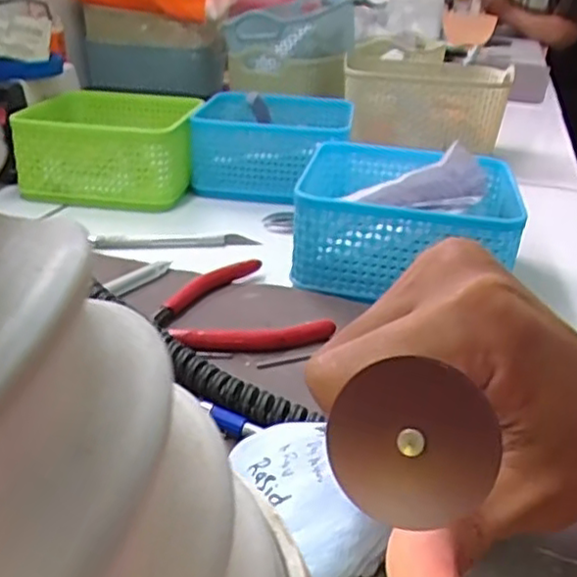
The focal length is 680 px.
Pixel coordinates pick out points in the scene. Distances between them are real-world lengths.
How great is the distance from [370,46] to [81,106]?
0.369 metres

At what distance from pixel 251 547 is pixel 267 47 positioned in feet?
2.253

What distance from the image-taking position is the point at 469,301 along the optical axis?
0.567 feet

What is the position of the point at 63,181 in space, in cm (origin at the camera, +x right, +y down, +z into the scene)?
(-17.0, -8.1, 51.2)

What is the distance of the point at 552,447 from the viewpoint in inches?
7.04

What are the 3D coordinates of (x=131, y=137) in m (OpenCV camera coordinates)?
(-0.115, -0.111, 0.497)

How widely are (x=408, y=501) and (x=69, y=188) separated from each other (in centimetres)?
44.3

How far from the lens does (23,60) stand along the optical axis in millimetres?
535

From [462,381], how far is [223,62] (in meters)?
0.723

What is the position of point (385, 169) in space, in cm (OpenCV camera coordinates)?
(6.9, -8.5, 49.1)

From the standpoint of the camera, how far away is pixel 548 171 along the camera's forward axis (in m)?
0.711

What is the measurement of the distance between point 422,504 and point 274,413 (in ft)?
0.518

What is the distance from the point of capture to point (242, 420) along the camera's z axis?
0.928 ft

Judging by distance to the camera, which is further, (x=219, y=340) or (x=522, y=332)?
(x=219, y=340)

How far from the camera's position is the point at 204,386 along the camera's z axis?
306 mm

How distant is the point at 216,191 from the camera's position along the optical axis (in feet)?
1.817

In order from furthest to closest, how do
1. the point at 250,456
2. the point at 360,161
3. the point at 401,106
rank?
the point at 401,106
the point at 360,161
the point at 250,456

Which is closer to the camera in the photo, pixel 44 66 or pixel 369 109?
pixel 44 66

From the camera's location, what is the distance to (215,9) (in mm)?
732

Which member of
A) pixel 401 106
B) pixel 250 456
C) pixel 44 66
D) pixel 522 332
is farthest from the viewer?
pixel 401 106

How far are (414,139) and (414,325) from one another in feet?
1.920

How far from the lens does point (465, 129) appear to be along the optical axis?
69.1cm
